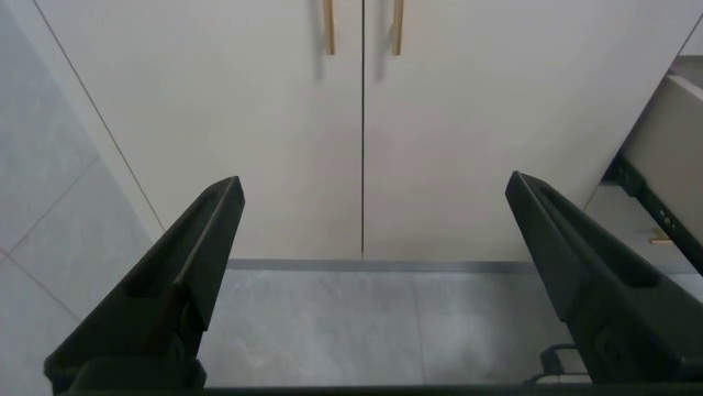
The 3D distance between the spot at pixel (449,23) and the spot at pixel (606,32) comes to 20.4 cm.
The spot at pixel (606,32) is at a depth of 45.2 cm.
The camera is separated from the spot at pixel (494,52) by 47.3 cm.
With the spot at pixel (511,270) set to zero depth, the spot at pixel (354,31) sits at -45.1 cm.
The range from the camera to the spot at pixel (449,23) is 44.9 cm.
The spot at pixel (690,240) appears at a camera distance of 46.3 cm.
